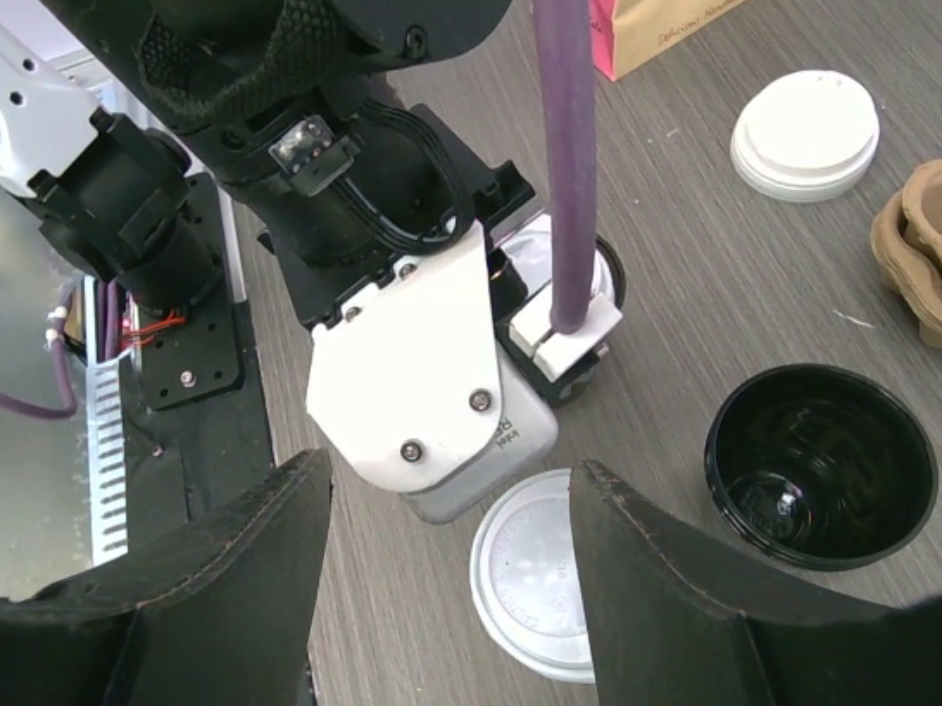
Which side would I find the white lid at (804, 144) on relative to my fingers, left or right?
Right.
Give me the depth of the black cup. I need it in centimetres. Roughly is fine. Say it as you would aloud.
Thirty-four centimetres.
The black cup: left or right of the hand?
Right.
